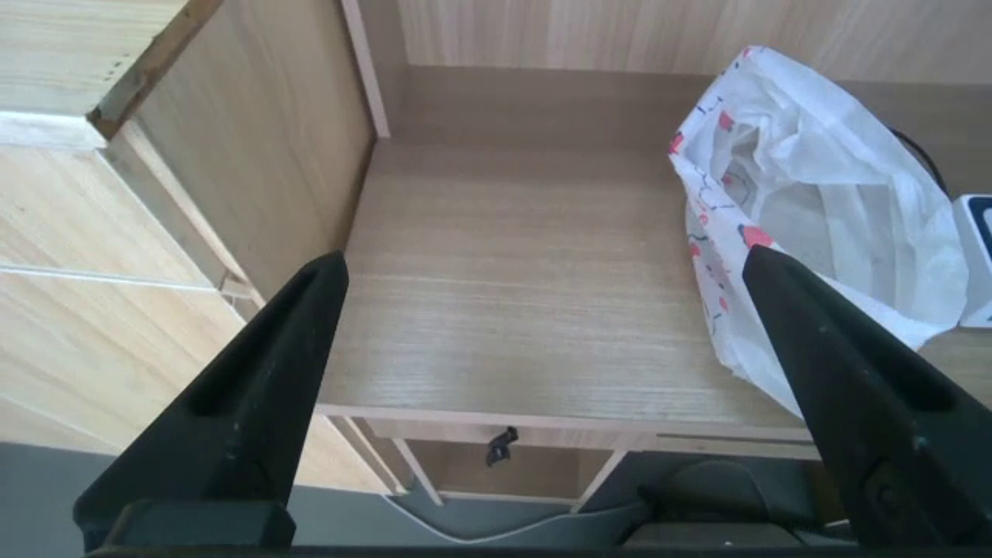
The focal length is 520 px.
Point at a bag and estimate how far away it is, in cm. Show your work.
Pixel: (808, 185)
Edges: (696, 275), (910, 153)
Span in the image = √((910 - 696)² + (275 - 153)²) = 246 px
True span ≈ 24.0 cm
Distance from the camera = focal length · true span / span in the image = 520 · 24.0 / 246 = 50.7 cm
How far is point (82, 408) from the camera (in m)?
0.70
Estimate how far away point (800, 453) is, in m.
0.53
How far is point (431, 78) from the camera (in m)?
0.66
